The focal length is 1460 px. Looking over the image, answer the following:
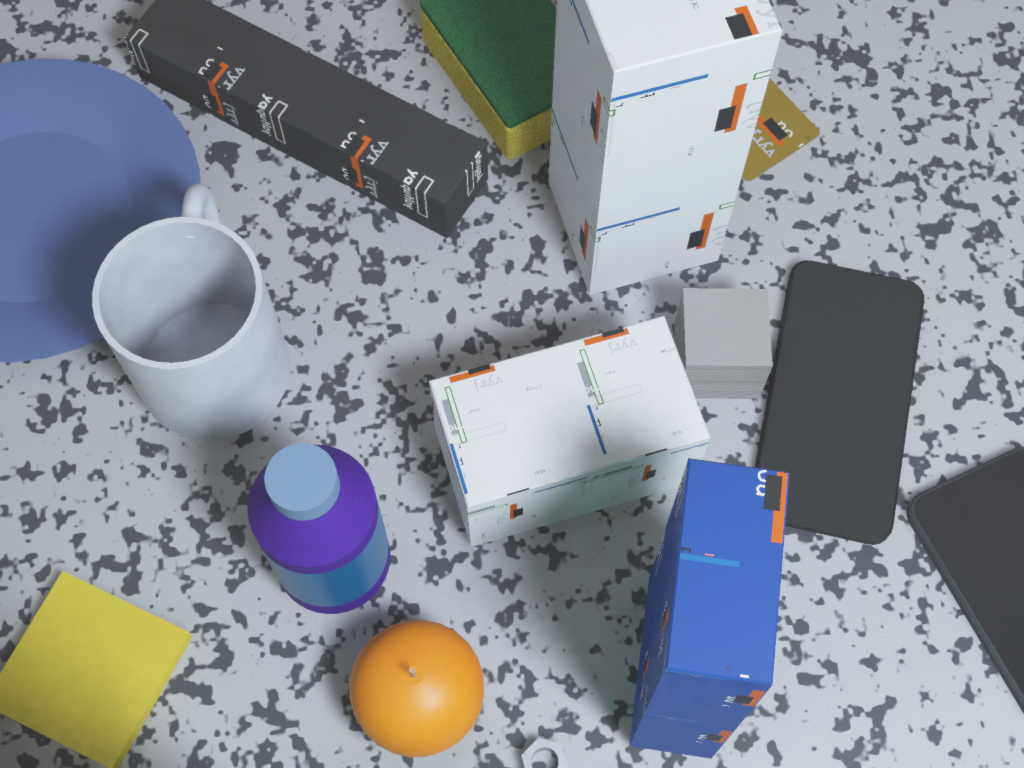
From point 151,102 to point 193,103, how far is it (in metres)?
0.03

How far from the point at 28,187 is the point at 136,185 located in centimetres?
5.9

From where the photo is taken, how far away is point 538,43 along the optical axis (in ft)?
2.60

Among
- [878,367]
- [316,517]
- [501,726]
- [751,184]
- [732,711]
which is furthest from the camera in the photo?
[751,184]

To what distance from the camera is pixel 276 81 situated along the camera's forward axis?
30.77 inches

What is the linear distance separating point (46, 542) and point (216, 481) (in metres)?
0.09

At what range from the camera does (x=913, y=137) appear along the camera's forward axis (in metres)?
0.81

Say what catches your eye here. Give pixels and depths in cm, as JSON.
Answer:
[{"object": "mug", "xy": [190, 315], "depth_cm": 76.6}, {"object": "sponge", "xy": [498, 63], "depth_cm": 78.7}]

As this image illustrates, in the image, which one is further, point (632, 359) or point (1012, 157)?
point (1012, 157)

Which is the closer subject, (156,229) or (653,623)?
(653,623)

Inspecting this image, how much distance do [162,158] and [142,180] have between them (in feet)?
0.05

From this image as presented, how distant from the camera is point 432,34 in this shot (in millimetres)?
813

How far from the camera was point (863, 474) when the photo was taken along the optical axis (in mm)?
727

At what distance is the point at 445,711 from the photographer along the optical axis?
0.64 meters

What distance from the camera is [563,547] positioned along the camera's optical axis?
2.365 ft

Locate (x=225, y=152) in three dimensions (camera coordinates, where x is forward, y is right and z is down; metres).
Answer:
(0.809, -0.159, -0.129)

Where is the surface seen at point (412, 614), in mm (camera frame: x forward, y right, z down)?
(708, -48, 112)

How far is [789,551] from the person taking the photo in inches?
28.35
